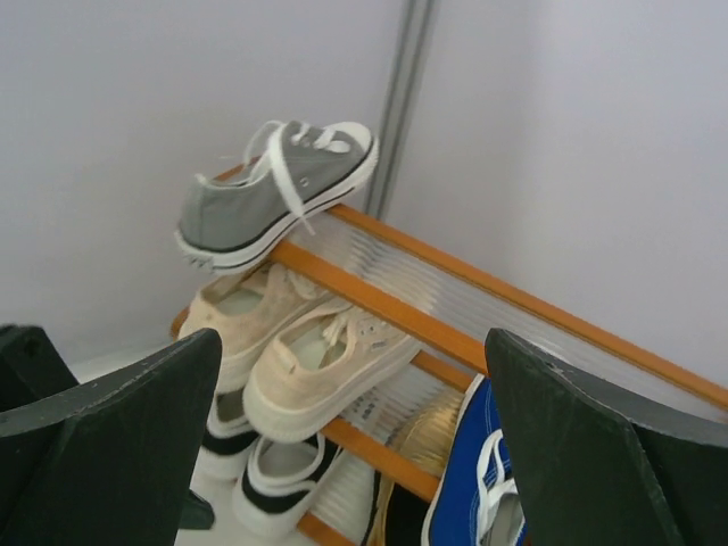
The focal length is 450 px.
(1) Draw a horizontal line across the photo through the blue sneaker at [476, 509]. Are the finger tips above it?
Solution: yes
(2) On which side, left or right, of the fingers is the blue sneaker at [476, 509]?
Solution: right
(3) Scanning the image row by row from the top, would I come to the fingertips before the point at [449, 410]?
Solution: yes
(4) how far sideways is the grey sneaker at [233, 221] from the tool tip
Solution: 3 inches to the left
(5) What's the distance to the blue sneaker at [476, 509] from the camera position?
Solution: roughly 12 inches
